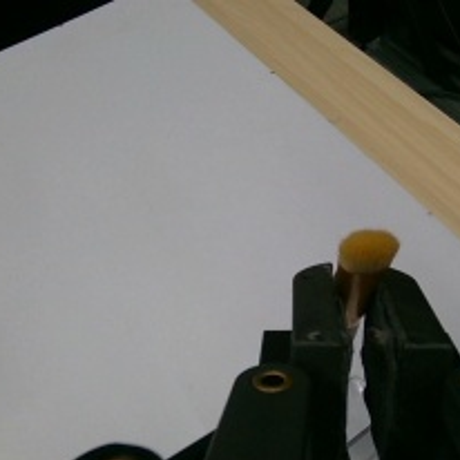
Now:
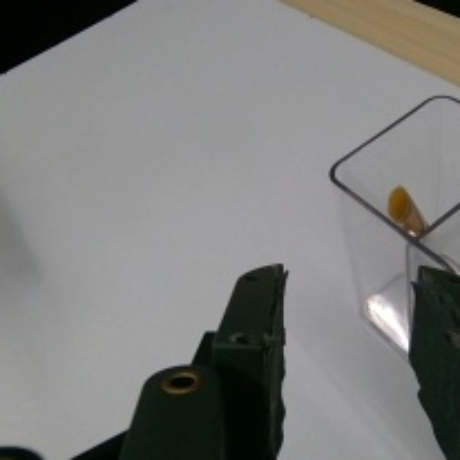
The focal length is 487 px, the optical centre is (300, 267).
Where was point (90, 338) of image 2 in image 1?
[14, 428]
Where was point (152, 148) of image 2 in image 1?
[92, 207]
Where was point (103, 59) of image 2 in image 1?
[47, 79]
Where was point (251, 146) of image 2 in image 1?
[193, 223]
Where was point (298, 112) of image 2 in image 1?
[243, 190]
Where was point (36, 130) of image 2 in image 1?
out of view
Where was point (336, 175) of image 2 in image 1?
hidden
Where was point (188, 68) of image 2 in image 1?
[137, 110]
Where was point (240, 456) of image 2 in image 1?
on the gripper
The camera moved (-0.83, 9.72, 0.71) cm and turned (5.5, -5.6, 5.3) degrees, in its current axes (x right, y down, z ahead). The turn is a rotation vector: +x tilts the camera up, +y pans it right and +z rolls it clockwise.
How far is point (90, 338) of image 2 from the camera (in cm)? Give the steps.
Match in image 1: (14, 428)
Lens distortion: small
With the camera's turn undone = (14, 428) rotated by (-5.5, 5.6, -5.3) degrees = (83, 496)
Shift in y = 496 − 338 = 158 px
Pixels from centre = 496 − 267 = 229 px
Depth = (focal length × move down − pixels from centre × move ahead) ÷ shift = (487 × 9.72 − 229 × 0.71) ÷ 158 = (4733.64 − 162.59) ÷ 158 = 4571.05 ÷ 158 = 28.9 cm
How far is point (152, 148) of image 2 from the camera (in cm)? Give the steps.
Match in image 1: (92, 207)
Lens distortion: small
With the camera's turn undone = (92, 207) rotated by (-5.5, 5.6, -5.3) degrees = (145, 272)
Shift in y = 272 − 148 = 124 px
Pixels from centre = 272 − 267 = 5 px
Depth = (focal length × move down − pixels from centre × move ahead) ÷ shift = (487 × 9.72 − 5 × 0.71) ÷ 124 = (4733.64 − 3.55) ÷ 124 = 4730.09 ÷ 124 = 38.1 cm
